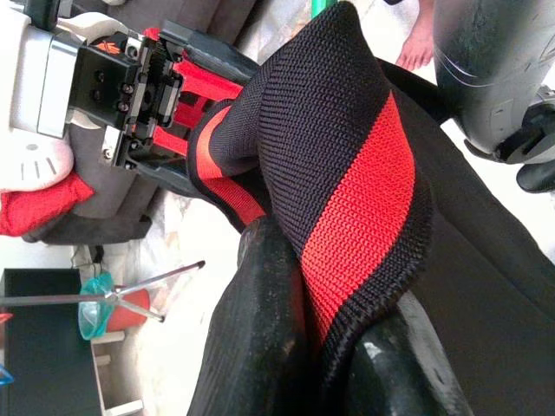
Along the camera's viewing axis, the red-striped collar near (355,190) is 6 cm out.
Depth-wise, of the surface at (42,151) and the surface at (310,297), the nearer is the surface at (310,297).
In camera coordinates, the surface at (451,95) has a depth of 32 cm.
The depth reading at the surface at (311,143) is 6 cm.
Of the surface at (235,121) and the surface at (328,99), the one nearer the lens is the surface at (328,99).
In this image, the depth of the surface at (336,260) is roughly 6 cm.
